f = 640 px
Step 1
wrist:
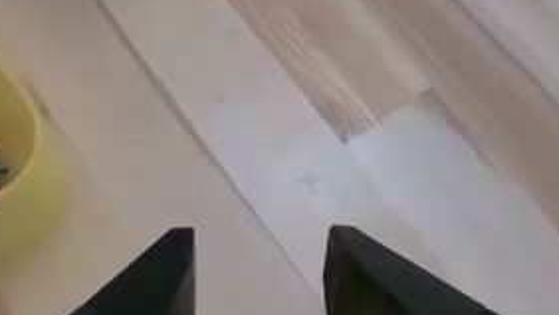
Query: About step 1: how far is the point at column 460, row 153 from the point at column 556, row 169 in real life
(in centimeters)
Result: 3.6 cm
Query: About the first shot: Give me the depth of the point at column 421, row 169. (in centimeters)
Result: 25.6 cm
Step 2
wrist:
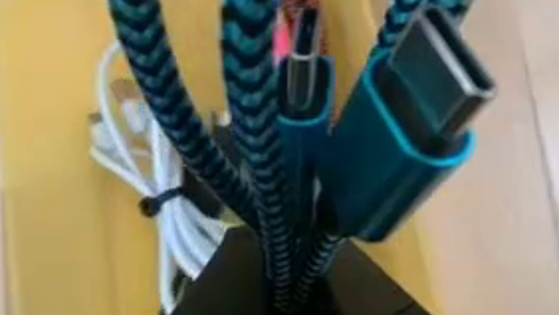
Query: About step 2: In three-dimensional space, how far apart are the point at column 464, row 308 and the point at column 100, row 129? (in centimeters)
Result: 15.5 cm
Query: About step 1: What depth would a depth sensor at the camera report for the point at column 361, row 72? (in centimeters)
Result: 26.7 cm
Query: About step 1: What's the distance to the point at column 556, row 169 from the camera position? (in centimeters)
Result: 25.9 cm
